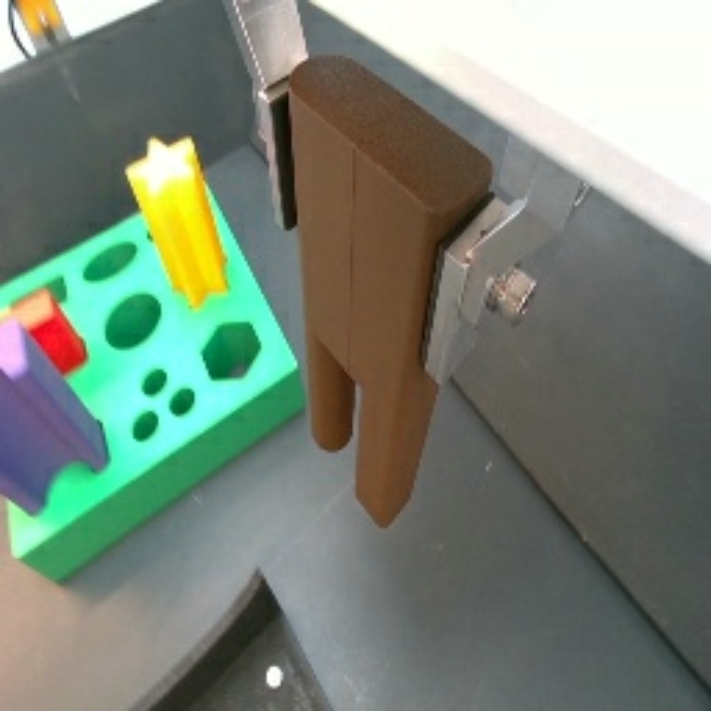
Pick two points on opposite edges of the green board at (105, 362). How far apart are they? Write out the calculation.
Physical size ≈ 23.4 cm
Opposite edges: (52, 262), (177, 495)
Apparent size = √((177 - 52)² + (495 - 262)²) = 264 px
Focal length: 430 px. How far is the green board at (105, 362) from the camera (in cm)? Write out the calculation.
Distance from the camera = focal length · physical size / apparent size = 430 · 23.4 / 264 = 38.1 cm
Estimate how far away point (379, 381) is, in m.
0.15
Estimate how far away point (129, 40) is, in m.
0.48
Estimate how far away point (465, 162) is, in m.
0.11
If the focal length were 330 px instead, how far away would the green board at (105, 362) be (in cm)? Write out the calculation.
Distance from the camera = focal length · physical size / apparent size = 330 · 23.4 / 264 = 29.2 cm
